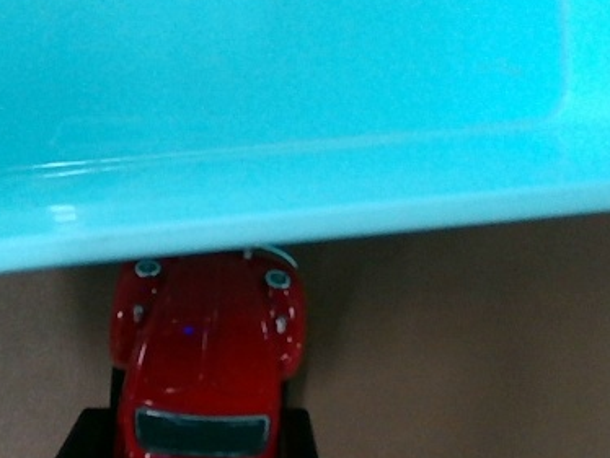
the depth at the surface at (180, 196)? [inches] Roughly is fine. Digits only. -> 5
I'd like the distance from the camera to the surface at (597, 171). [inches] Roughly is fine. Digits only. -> 4
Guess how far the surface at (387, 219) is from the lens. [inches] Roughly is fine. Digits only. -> 4
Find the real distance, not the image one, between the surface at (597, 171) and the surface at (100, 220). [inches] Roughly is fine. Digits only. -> 3
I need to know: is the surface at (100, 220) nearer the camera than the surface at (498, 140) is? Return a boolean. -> true
